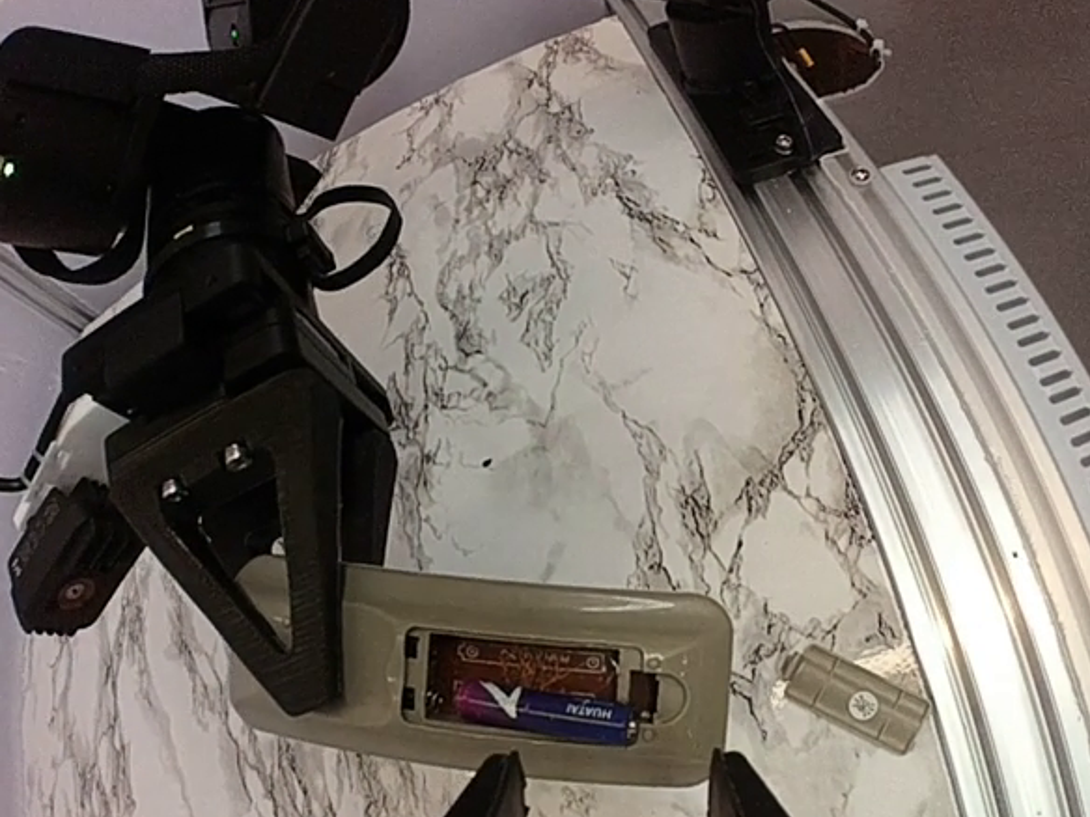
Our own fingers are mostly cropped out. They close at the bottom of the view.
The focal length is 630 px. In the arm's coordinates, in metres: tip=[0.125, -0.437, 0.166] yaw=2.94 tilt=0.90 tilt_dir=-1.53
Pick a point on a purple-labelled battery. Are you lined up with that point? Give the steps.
Purple-labelled battery: pixel (566, 717)
Where the gripper would land if lowered vertically: (677, 767)
Offset right in the picture ≈ -0.023 m
Offset up in the picture ≈ 0.013 m
Picture right, in the arm's axes = (cos(yaw), sin(yaw)) = (cos(2.94), sin(2.94)) = (-0.980, 0.200)
Picture up, in the arm's axes = (-sin(yaw), cos(yaw)) = (-0.200, -0.980)
Move = offset right × picture right + offset up × picture up = -0.023 × (-0.980, 0.200) + 0.013 × (-0.200, -0.980) = (0.020, -0.017) m
New position = tip + move = (0.125, -0.437) + (0.020, -0.017) = (0.145, -0.454) m
Length of the move = √(0.020² + (-0.017)²) = 0.026 m
Lined up (within 0.02 m)? 0.026 ≥ 0.02, so no
